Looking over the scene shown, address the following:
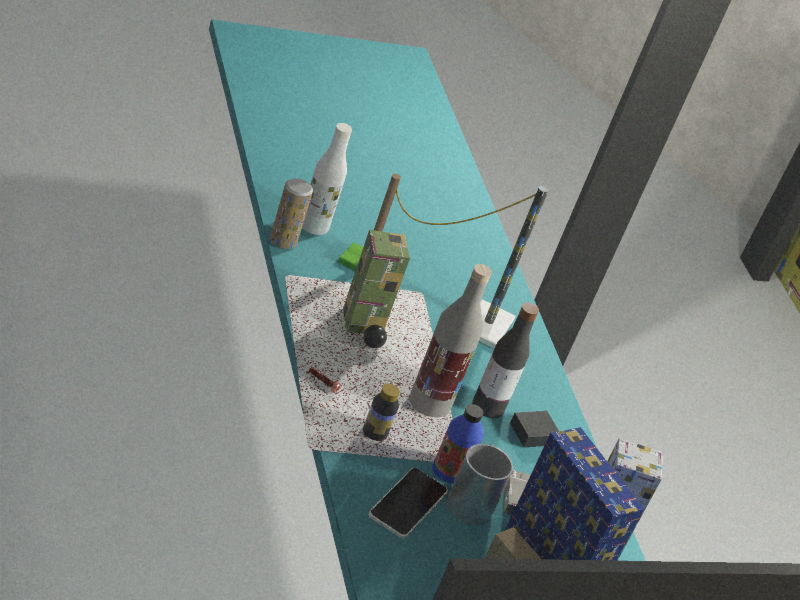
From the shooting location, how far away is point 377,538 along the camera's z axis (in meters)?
2.464

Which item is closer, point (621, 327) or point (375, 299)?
point (375, 299)

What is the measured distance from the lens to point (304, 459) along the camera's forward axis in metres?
3.866

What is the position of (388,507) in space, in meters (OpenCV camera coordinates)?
(-0.018, 0.331, 2.511)

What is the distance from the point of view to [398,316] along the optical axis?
9.557 ft

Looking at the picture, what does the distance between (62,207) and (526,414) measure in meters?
2.035

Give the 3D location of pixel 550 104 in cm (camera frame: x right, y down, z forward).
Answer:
(53.6, -69.6, 560.4)

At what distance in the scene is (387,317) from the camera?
9.272 feet

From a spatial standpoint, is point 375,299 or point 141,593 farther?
point 141,593

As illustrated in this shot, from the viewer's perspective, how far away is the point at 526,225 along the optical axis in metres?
2.811

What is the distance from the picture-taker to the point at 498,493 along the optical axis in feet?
8.242

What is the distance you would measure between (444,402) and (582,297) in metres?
1.560

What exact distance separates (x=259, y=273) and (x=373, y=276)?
1.662m

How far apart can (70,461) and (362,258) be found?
1.186m

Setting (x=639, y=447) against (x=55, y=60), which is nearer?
(x=639, y=447)

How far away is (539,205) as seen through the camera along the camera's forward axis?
2782mm

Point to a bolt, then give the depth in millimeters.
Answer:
(325, 379), 2699 millimeters

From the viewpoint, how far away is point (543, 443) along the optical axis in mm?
2739
